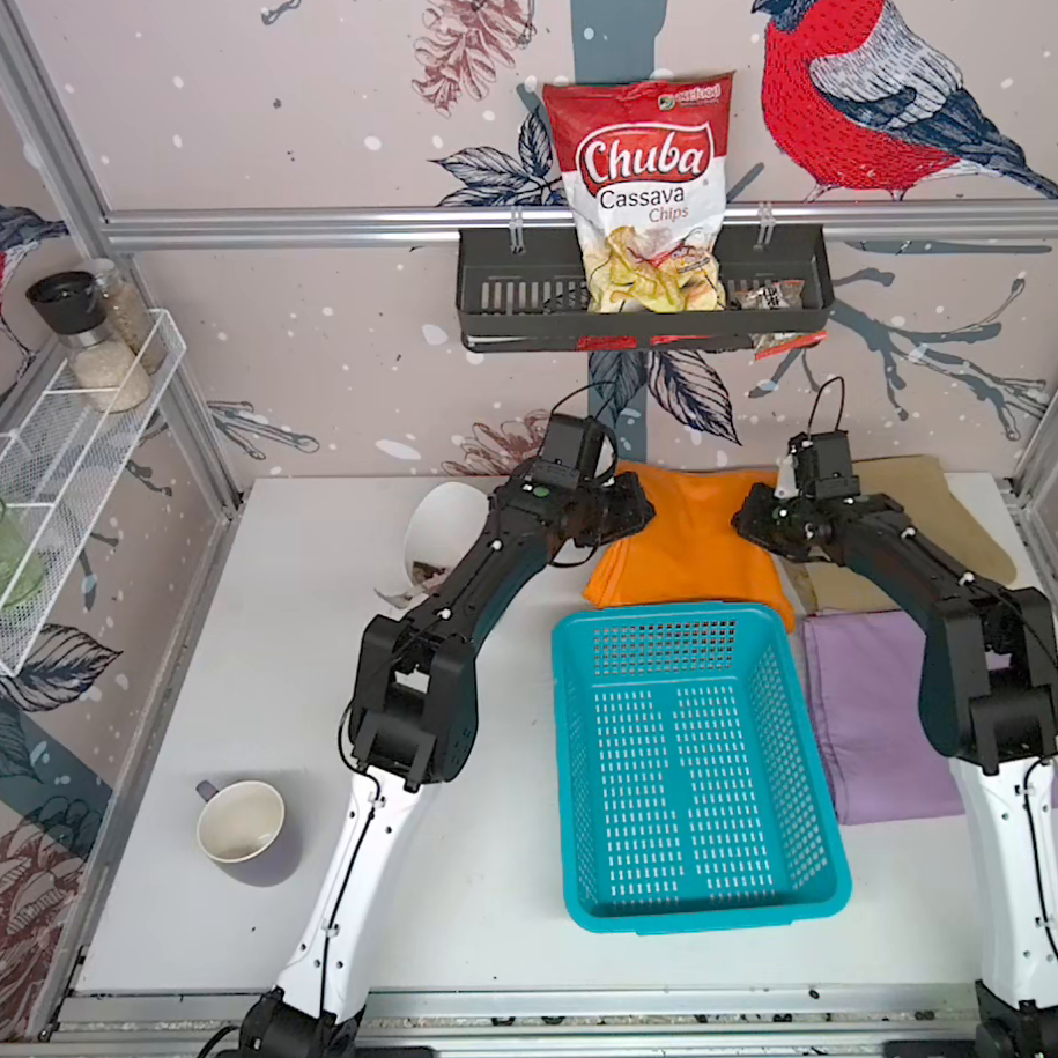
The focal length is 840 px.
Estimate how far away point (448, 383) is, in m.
1.159
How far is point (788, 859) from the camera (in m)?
0.865
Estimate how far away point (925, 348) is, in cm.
114.0
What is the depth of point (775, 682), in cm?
92.9
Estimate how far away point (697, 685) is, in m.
1.021
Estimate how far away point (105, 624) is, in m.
0.998
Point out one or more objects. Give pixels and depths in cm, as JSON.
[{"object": "clear spice jar", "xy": [132, 316], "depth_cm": 87.1}, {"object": "black lid spice jar", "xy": [110, 379], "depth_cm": 84.4}, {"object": "small red snack packet", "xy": [807, 339], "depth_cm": 91.0}, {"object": "red cassava chips bag", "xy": [649, 224], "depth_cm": 85.2}]
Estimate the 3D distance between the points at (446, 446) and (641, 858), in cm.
64.9
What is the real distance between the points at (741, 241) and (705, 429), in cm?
32.8
